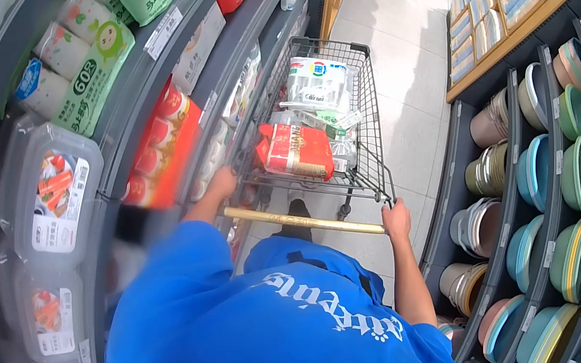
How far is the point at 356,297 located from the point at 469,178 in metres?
1.54

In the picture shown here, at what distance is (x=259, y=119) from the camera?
1282 mm

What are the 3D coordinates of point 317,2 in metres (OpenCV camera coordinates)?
(0.145, -1.080, 1.267)

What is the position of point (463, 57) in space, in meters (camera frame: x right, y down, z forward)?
(1.358, -0.979, 1.512)

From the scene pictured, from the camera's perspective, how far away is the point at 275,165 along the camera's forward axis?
82.9 centimetres

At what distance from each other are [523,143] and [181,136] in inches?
59.94

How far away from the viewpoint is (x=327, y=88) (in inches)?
45.83

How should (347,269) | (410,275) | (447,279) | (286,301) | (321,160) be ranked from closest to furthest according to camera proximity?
(286,301), (410,275), (347,269), (321,160), (447,279)

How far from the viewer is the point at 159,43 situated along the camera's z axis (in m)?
0.36

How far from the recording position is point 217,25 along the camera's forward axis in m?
0.65

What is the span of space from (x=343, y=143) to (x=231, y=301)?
2.802ft

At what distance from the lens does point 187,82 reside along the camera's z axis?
635mm

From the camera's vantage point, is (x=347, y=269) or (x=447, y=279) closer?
(x=347, y=269)

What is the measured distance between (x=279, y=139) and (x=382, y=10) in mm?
1993

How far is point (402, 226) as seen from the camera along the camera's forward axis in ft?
2.06

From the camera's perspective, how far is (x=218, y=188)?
665mm

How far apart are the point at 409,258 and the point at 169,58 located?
26.15 inches

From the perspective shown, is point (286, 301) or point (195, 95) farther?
point (195, 95)

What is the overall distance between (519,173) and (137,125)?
1.45 m

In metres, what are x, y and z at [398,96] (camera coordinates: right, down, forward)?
(0.813, -0.645, 1.751)

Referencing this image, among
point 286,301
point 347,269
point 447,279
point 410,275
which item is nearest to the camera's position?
point 286,301

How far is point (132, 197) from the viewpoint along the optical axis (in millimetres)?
475
